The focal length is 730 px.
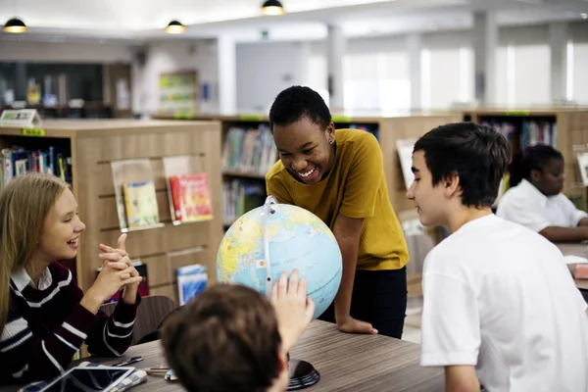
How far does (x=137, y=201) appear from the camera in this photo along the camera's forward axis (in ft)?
13.8

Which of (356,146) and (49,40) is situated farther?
(49,40)

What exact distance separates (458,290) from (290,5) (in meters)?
10.7

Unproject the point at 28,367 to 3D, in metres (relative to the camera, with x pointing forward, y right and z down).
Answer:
(2.11, -0.77, 0.50)

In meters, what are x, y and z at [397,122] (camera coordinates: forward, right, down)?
(5.45, 0.77, -0.55)

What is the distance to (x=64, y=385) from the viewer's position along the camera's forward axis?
2.08 meters

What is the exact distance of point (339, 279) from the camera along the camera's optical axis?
2.16 metres

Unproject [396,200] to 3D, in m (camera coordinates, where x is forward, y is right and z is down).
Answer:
(5.55, 0.78, 0.03)

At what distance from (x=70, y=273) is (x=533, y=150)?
3.40m

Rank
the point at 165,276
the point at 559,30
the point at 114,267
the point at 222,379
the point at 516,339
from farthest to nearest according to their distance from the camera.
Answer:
the point at 559,30
the point at 165,276
the point at 114,267
the point at 516,339
the point at 222,379

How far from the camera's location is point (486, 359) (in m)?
1.87

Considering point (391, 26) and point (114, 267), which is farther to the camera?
point (391, 26)

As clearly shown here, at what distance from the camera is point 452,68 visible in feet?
54.0

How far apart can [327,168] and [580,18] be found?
42.4 ft

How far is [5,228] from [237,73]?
55.2 feet

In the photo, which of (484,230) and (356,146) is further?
(356,146)

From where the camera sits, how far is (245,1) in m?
12.5

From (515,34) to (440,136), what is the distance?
14.4m

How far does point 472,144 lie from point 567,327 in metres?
0.52

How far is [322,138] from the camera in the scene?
241cm

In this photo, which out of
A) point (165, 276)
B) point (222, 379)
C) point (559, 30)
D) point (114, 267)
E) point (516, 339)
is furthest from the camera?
point (559, 30)

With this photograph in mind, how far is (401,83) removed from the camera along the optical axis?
57.6 feet

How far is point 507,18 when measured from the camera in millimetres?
13539
